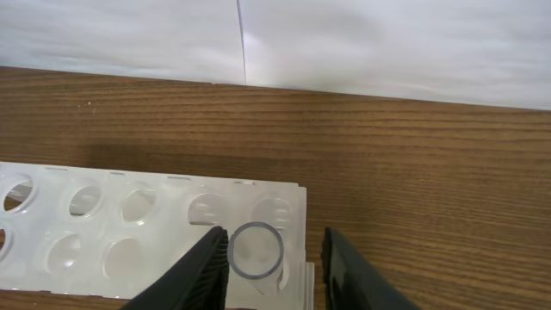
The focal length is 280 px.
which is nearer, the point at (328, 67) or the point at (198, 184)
The point at (198, 184).
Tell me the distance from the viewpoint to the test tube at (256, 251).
11.9 cm.
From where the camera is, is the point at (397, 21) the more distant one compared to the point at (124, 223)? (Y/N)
Y.
